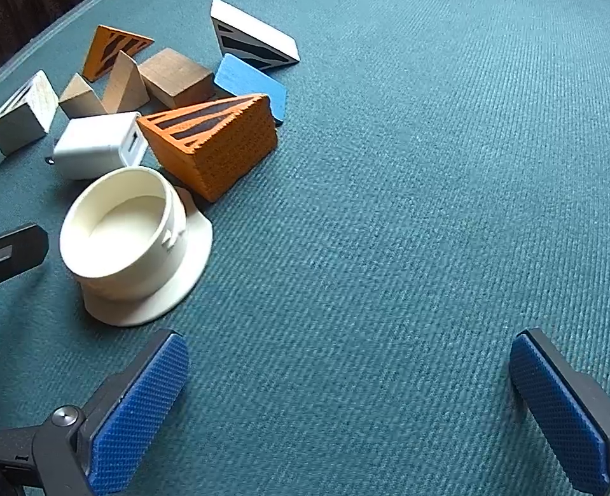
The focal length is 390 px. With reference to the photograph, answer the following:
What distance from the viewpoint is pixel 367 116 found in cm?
17.6

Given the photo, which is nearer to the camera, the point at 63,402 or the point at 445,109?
the point at 63,402

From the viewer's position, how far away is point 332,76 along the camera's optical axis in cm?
19.7

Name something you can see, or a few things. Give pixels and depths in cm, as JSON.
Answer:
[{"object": "teal-covered bench", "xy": [444, 153], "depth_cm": 15.7}, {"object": "cream round cap", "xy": [125, 235], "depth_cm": 14.1}]

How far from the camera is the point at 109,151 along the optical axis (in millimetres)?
161

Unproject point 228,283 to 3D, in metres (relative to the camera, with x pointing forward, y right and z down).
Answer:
(0.139, -0.028, 0.013)

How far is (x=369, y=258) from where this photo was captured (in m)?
0.136

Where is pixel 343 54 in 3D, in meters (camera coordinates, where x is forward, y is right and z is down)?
(0.208, 0.021, -0.113)

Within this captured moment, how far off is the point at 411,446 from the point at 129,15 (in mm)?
406

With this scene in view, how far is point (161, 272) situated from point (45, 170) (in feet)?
0.432

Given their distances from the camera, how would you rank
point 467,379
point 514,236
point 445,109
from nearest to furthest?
point 467,379 < point 514,236 < point 445,109

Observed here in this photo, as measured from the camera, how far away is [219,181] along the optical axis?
0.155 m

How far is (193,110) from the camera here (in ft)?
0.487

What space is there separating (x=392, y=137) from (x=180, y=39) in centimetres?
19.0

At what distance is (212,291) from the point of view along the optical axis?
138 mm

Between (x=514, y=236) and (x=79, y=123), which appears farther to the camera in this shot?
(x=79, y=123)

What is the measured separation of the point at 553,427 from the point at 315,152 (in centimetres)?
13.8

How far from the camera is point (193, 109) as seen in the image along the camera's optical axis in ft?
0.489
